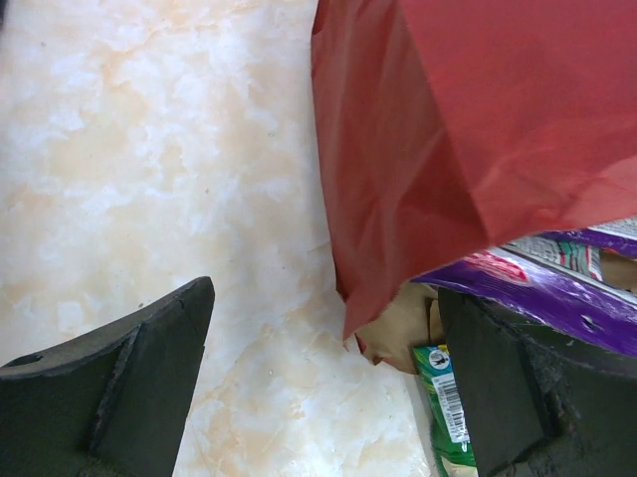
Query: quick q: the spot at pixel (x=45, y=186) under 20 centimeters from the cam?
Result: no
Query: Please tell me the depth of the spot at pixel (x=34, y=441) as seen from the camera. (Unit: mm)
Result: The camera is 62 millimeters from the spot at pixel (x=34, y=441).
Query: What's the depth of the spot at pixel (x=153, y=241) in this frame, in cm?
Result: The camera is 24.1 centimeters from the spot at pixel (x=153, y=241).
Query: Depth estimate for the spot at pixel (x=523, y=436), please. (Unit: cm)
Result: Around 8.5 centimeters.
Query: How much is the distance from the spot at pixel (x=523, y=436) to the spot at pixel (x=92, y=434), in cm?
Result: I'd say 9.0 centimeters.
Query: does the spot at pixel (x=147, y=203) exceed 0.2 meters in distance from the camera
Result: yes
